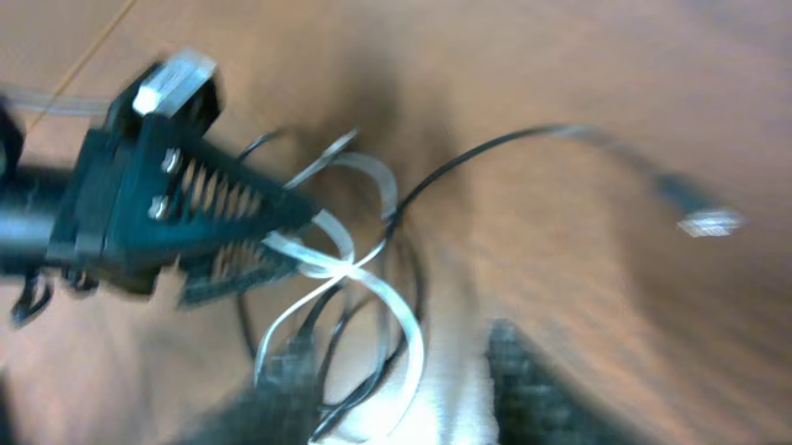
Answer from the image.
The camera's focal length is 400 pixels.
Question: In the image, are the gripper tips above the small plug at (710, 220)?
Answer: No.

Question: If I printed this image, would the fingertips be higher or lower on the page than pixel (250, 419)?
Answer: In the image, the fingertips appear higher than pixel (250, 419).

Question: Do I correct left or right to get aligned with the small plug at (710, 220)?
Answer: Right for the small plug at (710, 220).

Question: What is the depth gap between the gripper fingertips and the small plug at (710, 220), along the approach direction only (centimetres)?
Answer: Roughly 13 centimetres ahead of the tips.

